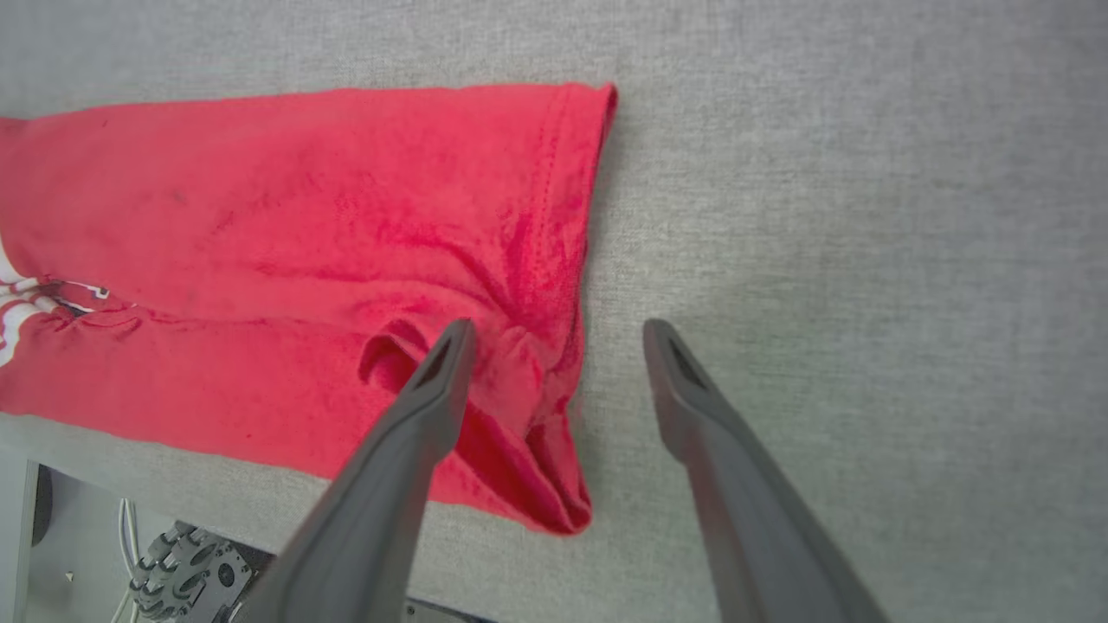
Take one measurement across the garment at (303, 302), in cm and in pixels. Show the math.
Real size ≈ 15.3 cm
Edge pixels: (299, 470), (308, 94)
Apparent size = sqrt((308 - 299)^2 + (470 - 94)^2) = 376 px
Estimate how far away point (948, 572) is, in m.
0.112
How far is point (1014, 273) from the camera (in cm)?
10.6
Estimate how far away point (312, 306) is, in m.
0.152
